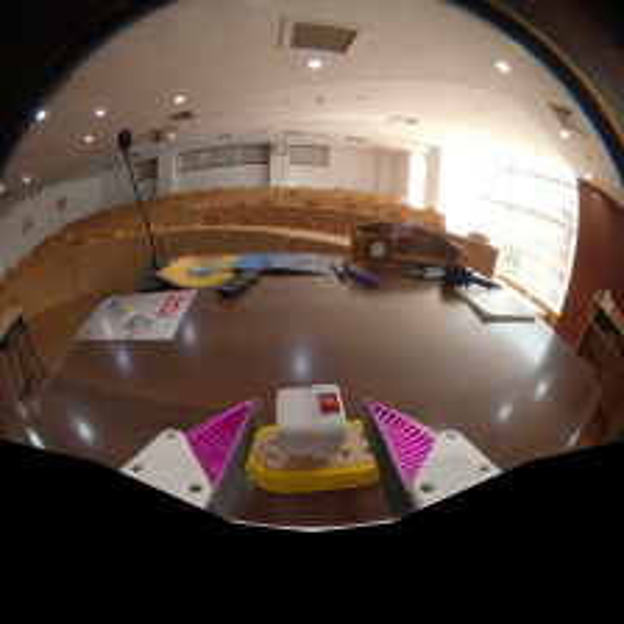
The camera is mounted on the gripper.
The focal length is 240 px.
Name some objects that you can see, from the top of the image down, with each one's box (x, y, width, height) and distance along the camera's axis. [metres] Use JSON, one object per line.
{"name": "black gooseneck microphone", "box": [117, 128, 56, 164], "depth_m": 0.538}
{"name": "blue booklet", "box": [231, 254, 98, 19], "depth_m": 0.727}
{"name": "yellow booklet", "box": [159, 254, 81, 33], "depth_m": 0.644}
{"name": "marker pen", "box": [332, 259, 13, 22], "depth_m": 0.708}
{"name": "marker pen", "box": [343, 259, 19, 20], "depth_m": 0.700}
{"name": "black handheld microphone", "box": [443, 265, 58, 25], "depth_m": 0.669}
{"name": "black remote control", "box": [214, 270, 45, 28], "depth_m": 0.599}
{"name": "marker pen", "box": [359, 273, 14, 14], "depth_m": 0.630}
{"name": "white notebook", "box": [454, 287, 89, 33], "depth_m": 0.549}
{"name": "white printed poster", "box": [72, 290, 126, 50], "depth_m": 0.423}

